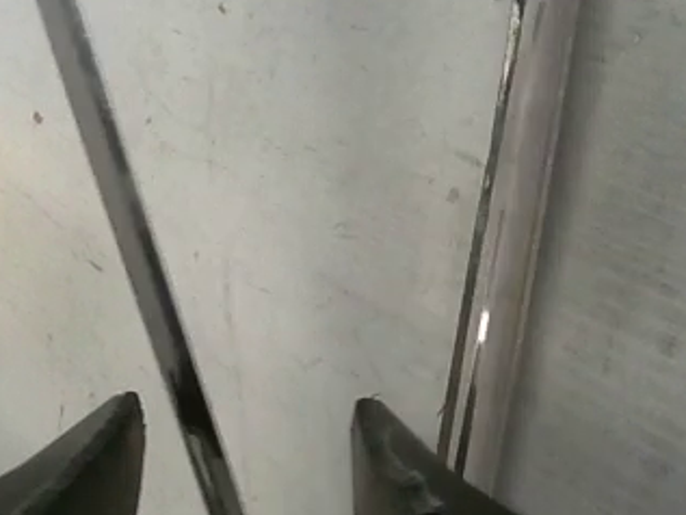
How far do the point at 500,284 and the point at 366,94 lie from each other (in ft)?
0.187

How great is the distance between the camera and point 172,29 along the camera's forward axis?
25.2 centimetres

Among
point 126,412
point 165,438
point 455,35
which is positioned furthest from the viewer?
point 165,438

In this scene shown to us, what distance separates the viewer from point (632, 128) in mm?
157

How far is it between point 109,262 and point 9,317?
0.243 feet

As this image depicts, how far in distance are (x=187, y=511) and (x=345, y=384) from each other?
7.5 centimetres

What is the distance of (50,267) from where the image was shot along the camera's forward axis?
11.74 inches

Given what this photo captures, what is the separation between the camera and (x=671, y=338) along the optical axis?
0.492 ft

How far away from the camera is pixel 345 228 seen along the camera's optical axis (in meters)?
0.202

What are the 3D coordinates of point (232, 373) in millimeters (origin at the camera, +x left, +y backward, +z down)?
(30, -229, 32)

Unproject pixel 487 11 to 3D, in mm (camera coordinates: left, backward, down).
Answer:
(-29, -178, -49)

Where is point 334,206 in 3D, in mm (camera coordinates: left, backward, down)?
(2, -205, -12)

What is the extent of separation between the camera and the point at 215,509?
0.232 m

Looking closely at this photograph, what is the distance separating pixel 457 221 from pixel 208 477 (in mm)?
107

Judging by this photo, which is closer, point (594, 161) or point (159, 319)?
point (594, 161)

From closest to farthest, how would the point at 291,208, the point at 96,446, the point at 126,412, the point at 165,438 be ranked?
the point at 96,446 → the point at 126,412 → the point at 291,208 → the point at 165,438

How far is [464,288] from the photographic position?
17.9cm

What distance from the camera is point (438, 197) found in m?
0.185

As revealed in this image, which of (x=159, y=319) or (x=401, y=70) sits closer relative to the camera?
(x=401, y=70)

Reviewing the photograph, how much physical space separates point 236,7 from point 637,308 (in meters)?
0.136

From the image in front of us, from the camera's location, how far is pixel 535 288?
0.552 ft

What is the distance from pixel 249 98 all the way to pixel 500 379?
0.103m

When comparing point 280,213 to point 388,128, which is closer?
point 388,128
